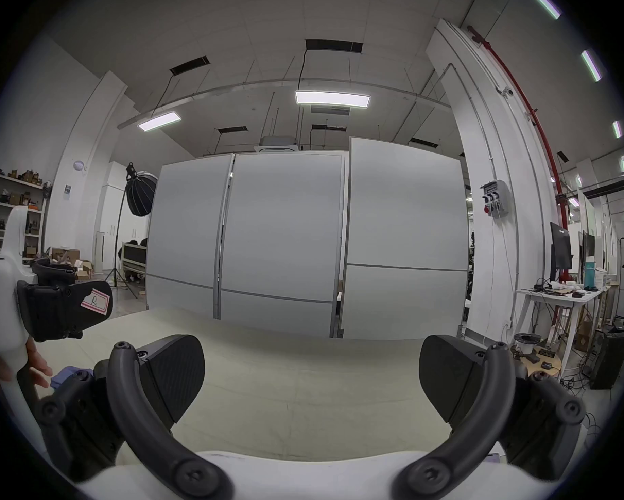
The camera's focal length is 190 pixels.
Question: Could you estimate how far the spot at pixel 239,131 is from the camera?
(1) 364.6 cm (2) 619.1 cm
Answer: (2) 619.1 cm

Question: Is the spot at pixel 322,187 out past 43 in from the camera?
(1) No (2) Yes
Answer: (2) Yes

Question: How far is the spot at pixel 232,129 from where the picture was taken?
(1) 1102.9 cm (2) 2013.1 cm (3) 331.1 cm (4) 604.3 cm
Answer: (4) 604.3 cm

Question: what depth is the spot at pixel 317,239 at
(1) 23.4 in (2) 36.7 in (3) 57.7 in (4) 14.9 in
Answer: (3) 57.7 in

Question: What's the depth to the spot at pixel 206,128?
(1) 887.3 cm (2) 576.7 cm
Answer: (2) 576.7 cm

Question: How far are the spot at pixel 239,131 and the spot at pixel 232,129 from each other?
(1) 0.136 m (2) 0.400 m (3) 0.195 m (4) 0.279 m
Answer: (4) 0.279 m

